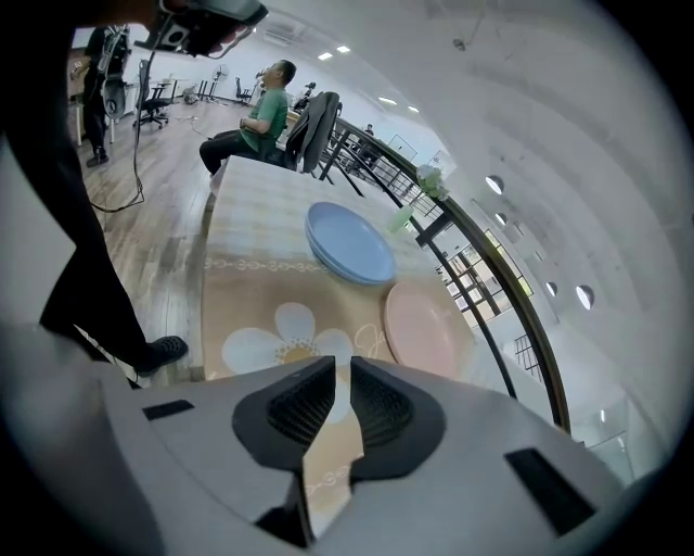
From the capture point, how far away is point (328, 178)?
1700mm

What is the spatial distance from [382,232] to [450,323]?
0.410 meters

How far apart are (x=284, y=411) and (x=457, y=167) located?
6.119m

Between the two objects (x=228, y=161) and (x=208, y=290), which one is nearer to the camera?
(x=208, y=290)

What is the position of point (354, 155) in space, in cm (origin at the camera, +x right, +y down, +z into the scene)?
(7.9, -111.4, 130.4)

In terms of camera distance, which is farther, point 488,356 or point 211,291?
point 488,356

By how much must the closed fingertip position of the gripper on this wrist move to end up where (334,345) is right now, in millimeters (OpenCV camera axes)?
(-10, 52, 132)

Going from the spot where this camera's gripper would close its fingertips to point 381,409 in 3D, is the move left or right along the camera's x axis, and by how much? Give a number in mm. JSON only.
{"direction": "right", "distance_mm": 26}

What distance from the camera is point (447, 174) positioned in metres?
4.146

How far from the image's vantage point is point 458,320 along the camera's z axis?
1.805 ft

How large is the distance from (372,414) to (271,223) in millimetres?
346

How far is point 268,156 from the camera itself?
112.8cm

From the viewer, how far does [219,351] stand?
0.498 feet

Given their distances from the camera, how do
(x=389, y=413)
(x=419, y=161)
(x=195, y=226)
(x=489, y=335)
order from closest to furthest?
(x=389, y=413)
(x=489, y=335)
(x=195, y=226)
(x=419, y=161)

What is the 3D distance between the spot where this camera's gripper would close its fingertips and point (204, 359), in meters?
0.159

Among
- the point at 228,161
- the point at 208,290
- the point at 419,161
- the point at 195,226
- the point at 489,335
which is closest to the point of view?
the point at 208,290

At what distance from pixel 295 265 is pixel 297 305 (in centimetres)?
7.9

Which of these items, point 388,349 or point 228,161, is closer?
point 388,349

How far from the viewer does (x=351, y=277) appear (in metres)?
0.317

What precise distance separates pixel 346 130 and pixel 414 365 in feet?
6.560

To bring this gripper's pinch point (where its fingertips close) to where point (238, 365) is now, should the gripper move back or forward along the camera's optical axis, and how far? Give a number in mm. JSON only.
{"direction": "forward", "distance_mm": 49}

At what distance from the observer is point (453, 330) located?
1.602ft

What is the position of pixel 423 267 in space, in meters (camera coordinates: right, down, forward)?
(0.319, -0.038, 0.632)

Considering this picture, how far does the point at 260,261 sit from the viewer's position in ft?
0.824

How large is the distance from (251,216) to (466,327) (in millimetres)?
812

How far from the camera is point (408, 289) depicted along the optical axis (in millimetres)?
402

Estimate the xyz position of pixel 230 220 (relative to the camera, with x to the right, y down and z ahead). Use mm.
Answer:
(-213, -104, 258)
